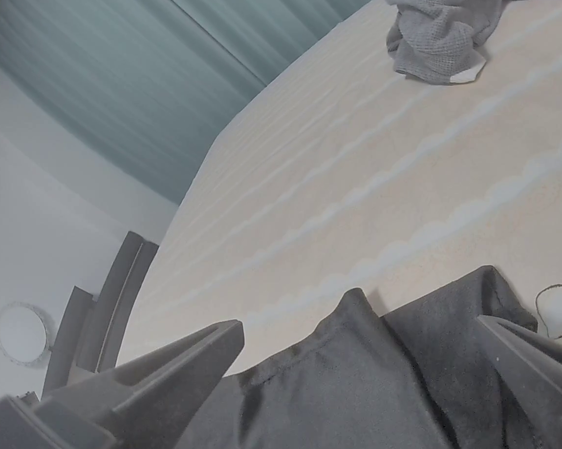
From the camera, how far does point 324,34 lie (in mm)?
1122

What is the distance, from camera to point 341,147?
28.8 cm

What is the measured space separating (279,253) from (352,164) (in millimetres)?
124

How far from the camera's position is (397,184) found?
7.47 inches

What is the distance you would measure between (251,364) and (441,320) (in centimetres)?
18.3

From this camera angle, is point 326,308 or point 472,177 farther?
point 326,308

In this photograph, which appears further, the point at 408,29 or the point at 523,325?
the point at 408,29

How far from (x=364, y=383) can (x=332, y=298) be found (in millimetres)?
73

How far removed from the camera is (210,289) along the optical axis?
15.39 inches

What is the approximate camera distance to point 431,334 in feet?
0.364

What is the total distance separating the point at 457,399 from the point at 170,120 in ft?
6.921

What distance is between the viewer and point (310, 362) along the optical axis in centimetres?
16.9

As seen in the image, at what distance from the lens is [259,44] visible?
4.074 ft

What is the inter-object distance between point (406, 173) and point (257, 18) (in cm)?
142.8

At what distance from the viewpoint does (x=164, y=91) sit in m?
1.606

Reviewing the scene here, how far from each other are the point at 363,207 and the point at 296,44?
1381 mm

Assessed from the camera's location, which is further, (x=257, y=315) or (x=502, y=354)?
(x=257, y=315)

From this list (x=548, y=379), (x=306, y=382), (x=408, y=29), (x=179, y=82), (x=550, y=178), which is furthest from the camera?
(x=179, y=82)

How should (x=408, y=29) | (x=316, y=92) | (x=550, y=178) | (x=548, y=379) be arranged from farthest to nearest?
(x=316, y=92) > (x=408, y=29) > (x=550, y=178) > (x=548, y=379)

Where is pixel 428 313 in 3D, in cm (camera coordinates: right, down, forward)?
(7.6, 5.0, 11.7)

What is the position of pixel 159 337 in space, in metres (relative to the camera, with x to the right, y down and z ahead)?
(-0.257, 0.229, 0.500)

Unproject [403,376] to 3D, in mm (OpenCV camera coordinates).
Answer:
(58, 80, 110)

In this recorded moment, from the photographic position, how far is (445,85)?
191 millimetres
